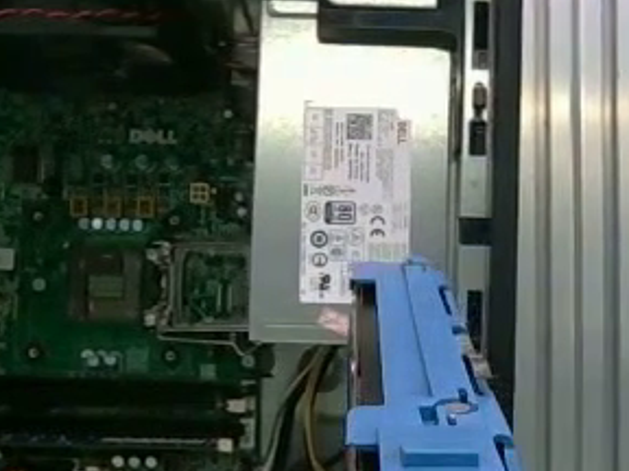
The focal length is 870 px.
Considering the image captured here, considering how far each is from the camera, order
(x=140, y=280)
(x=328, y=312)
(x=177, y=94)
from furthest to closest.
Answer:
(x=140, y=280), (x=177, y=94), (x=328, y=312)

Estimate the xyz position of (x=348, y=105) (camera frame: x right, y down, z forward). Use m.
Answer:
(0.014, -0.051, 0.345)

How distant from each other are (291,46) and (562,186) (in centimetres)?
22.1

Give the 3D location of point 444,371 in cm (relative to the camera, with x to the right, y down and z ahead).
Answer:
(2.1, 2.2, 13.8)

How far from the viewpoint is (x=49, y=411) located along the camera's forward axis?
47.0 centimetres

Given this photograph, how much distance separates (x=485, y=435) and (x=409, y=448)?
12mm

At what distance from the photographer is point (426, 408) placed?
12.5 cm

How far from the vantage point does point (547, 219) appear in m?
0.501

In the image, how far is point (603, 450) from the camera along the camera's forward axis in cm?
48.7

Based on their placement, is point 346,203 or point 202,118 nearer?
point 346,203

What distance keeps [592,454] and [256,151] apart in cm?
28.0

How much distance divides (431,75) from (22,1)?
0.533ft

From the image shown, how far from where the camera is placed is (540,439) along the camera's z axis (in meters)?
0.490

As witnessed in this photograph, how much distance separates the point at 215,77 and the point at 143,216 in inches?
3.88

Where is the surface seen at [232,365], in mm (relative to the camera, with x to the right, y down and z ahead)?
(-44, 72, 477)

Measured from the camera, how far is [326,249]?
340 mm

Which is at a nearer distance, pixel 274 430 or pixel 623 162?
pixel 274 430

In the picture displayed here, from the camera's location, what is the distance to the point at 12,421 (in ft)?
1.531

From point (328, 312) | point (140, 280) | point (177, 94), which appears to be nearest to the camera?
point (328, 312)

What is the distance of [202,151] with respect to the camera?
19.28 inches

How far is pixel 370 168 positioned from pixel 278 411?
0.185 meters

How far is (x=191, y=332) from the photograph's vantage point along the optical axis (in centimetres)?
47.8

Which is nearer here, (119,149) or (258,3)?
(258,3)
